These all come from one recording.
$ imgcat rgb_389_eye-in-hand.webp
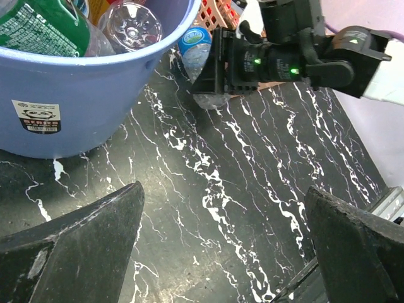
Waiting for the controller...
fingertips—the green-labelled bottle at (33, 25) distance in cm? Around 13.8 cm
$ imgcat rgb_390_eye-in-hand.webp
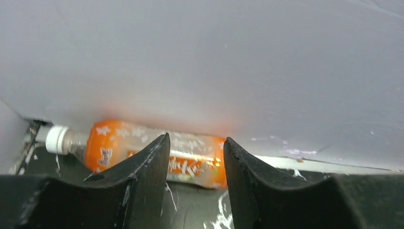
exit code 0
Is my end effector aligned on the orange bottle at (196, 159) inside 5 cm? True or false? False
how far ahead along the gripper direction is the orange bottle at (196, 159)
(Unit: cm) Around 2.9 cm
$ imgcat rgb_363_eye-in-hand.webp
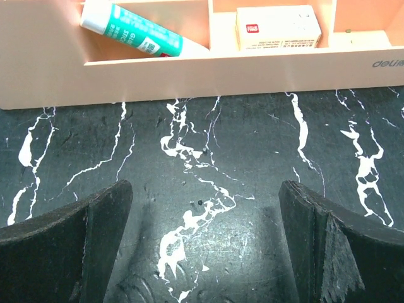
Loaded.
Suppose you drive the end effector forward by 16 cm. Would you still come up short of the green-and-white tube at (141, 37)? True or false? False
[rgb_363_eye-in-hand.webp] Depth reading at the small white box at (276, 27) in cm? Around 18.9 cm
